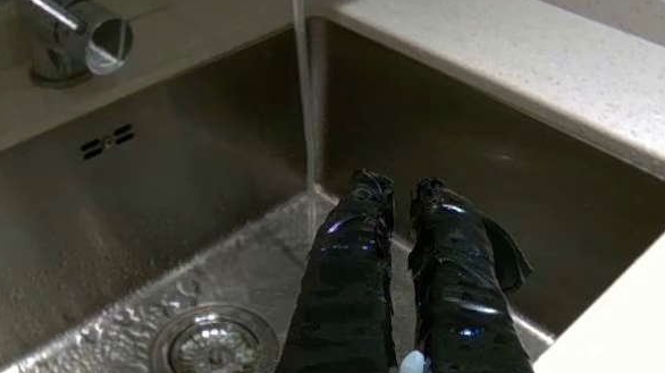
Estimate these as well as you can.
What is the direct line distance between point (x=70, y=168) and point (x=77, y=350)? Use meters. 0.173 m
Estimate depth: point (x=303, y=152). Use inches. 31.9 in
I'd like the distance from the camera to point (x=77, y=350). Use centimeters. 65.5 cm
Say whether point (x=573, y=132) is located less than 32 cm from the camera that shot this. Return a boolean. False
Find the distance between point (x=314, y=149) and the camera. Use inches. 32.1 in
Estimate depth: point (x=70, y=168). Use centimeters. 60.3 cm
